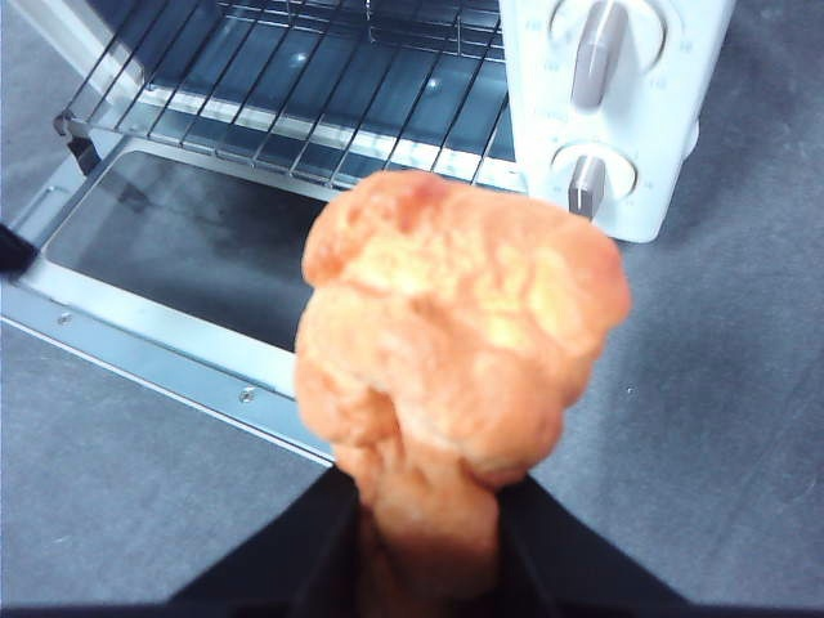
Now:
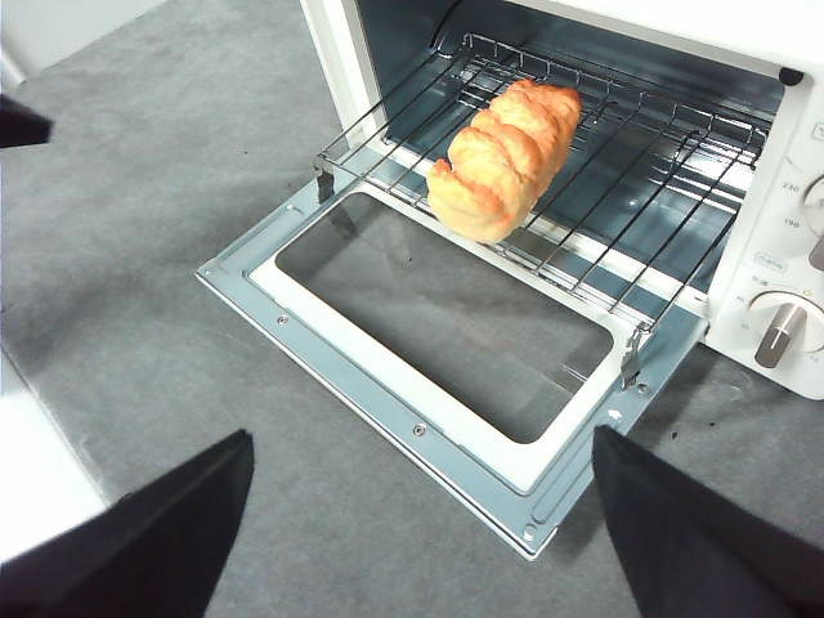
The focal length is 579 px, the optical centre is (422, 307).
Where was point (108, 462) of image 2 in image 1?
out of view
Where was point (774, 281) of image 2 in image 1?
[562, 135]
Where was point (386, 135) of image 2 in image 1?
[148, 79]
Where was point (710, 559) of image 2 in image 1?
on the gripper
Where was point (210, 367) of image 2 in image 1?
[31, 400]
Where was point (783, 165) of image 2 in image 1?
[517, 2]
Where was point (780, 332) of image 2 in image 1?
[580, 188]
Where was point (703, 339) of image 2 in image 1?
hidden
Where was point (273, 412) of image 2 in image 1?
[114, 428]
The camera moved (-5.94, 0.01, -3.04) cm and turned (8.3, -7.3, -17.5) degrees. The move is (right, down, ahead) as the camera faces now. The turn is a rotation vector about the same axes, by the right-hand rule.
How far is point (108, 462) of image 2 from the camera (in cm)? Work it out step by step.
Same point in image 1: out of view, so can't triangulate
Estimated depth: about 38.1 cm
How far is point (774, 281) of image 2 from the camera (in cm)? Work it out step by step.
Same point in image 1: (562, 135)
Lens distortion: small
With the camera's turn undone = (562, 135) rotated by (-8.3, 7.3, 17.5) degrees = (671, 278)
Parallax in x = 671 - 774 = -103 px
Pixels from centre = 671 - 422 = 249 px
Depth = (focal length * move right - pixels from centre * move ahead) / parallax = (579 * (-5.94) - 249 * (-3.04)) / (-103) = (-3439.26 - (-756.96)) / (-103) = -2682.3 / (-103) = 26.0 cm
